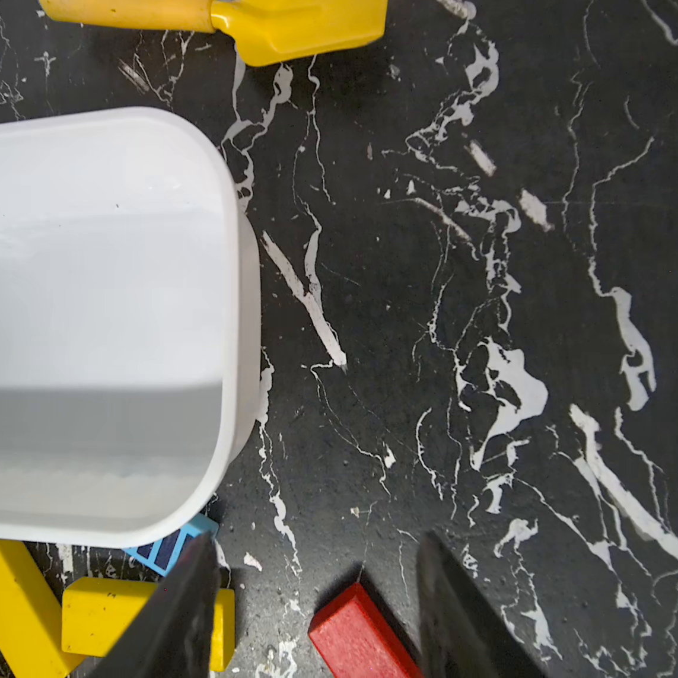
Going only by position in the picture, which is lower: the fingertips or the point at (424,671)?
The point at (424,671).

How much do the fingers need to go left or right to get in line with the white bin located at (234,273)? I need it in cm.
Left 3.3 cm.

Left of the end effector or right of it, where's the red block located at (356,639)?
Right.

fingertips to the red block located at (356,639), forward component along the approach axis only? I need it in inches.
1.6 in.

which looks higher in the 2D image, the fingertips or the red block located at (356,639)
The fingertips.

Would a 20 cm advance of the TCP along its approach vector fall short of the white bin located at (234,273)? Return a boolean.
False

